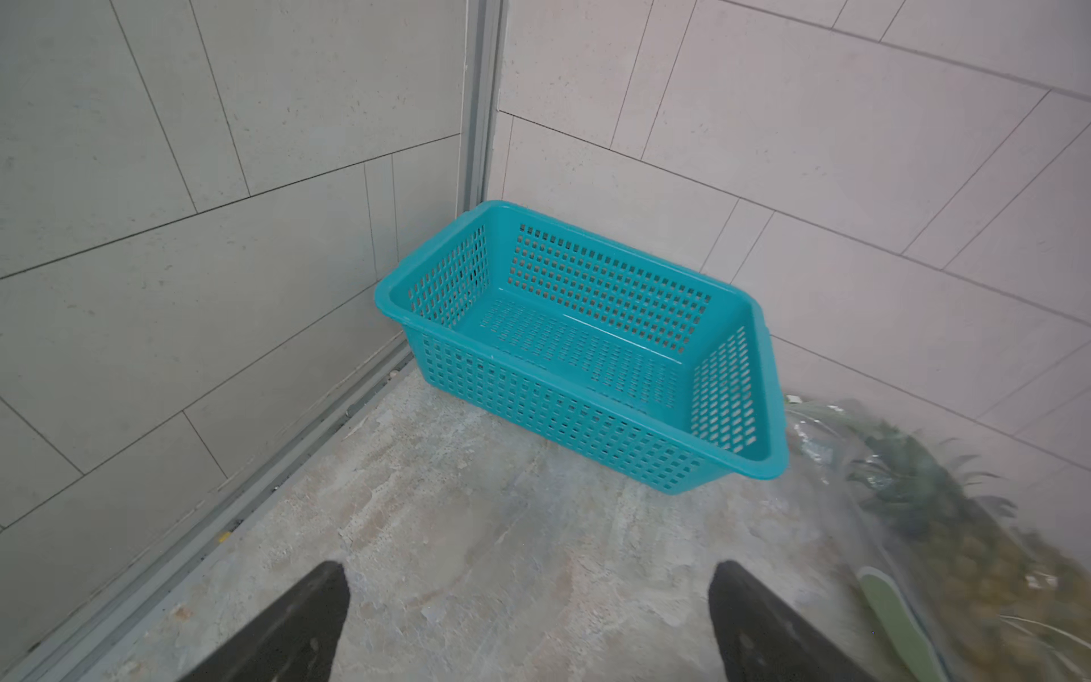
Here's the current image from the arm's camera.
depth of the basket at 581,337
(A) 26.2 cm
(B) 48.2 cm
B

